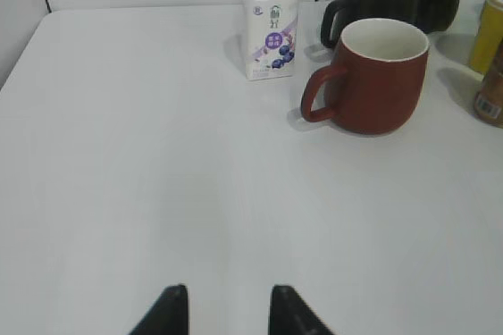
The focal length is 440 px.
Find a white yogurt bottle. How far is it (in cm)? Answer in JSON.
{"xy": [269, 18], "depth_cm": 45.9}
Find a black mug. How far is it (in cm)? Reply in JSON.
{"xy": [430, 15], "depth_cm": 55.5}
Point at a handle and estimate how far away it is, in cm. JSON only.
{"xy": [322, 75], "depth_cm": 40.0}
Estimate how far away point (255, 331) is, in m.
0.306
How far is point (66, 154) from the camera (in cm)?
43.7
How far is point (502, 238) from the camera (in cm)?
35.1
